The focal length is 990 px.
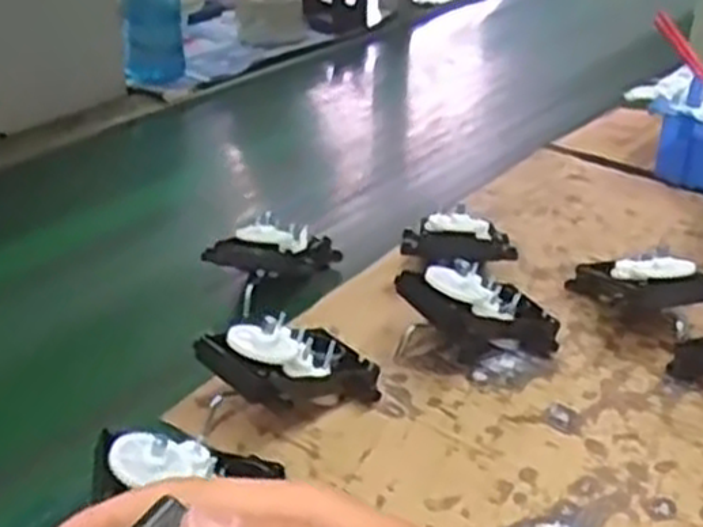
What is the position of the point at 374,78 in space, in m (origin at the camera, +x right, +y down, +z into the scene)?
(0.034, -0.274, 1.453)

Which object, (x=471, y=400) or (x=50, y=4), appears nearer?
(x=471, y=400)

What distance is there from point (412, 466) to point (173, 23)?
2.653 feet

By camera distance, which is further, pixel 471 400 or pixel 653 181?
pixel 653 181

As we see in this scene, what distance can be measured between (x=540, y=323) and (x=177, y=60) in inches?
27.66

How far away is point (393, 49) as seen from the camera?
4.897 ft

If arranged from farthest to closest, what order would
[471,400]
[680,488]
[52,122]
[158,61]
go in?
1. [158,61]
2. [52,122]
3. [471,400]
4. [680,488]

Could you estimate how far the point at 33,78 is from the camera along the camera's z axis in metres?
1.08

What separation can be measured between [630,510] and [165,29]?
883 mm

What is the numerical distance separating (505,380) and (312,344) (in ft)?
0.42

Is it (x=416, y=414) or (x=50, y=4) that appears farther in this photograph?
(x=50, y=4)

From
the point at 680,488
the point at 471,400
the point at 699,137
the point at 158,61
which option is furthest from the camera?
the point at 158,61

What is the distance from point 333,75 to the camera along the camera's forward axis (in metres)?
1.40

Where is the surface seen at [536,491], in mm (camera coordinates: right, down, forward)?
(103, 127, 547)

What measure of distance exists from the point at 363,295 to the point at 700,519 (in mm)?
282

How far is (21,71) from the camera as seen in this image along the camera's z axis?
42.14 inches

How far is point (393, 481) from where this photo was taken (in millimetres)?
552

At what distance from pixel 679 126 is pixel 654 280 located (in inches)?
10.96

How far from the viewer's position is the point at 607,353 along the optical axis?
664 millimetres

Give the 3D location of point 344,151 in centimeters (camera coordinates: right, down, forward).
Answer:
(-1.0, -16.9, 148.1)

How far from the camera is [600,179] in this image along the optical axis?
91.9cm

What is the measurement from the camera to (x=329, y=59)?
138.3 cm

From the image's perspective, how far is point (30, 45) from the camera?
1082 millimetres
